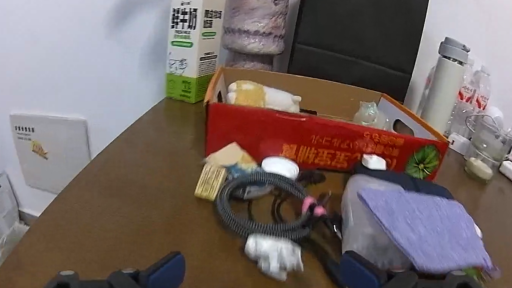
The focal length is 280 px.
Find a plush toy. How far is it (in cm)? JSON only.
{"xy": [243, 93], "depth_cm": 40.6}
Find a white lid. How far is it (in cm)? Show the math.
Location: (276, 165)
Edges: (262, 160), (298, 171)
Apparent size = √((298 − 262)² + (171 − 160)²) = 38 px
Actual size ≈ 4.1 cm
Depth = focal length × actual size / apparent size = 280 × 4.1 / 38 = 30.2 cm
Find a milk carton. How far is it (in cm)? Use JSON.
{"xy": [196, 7], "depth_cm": 39.5}
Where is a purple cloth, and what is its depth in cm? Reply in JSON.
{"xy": [434, 231], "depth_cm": 20.1}
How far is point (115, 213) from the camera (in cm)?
22.9
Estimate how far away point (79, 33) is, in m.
0.591
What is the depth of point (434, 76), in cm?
48.4
